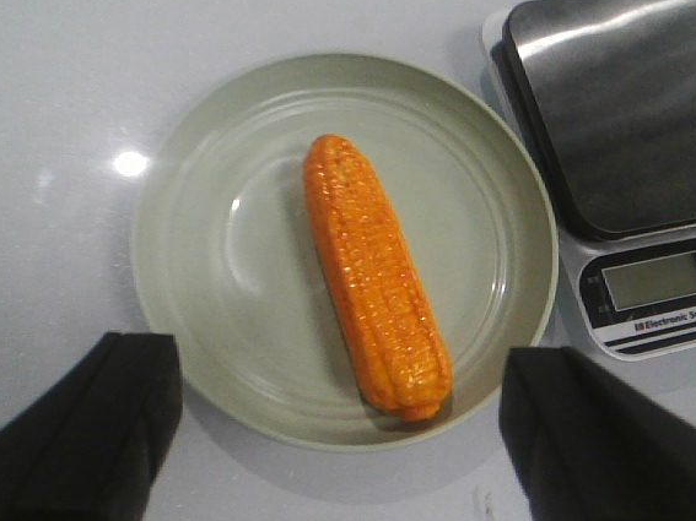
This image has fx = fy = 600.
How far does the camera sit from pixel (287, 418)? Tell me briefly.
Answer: Looks like 25.8 cm.
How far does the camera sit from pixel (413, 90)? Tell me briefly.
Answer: Looks like 32.4 cm.
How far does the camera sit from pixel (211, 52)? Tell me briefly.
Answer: Looks like 33.8 cm.
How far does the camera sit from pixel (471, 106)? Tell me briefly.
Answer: Looks like 31.4 cm.
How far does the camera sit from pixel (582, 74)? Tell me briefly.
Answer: Looks like 31.7 cm.
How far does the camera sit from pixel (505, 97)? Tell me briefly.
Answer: Looks like 32.6 cm.
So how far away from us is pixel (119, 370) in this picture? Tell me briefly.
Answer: Maybe 9.6 cm.
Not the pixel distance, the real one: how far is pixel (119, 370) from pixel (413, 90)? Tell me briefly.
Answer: roughly 26.3 cm
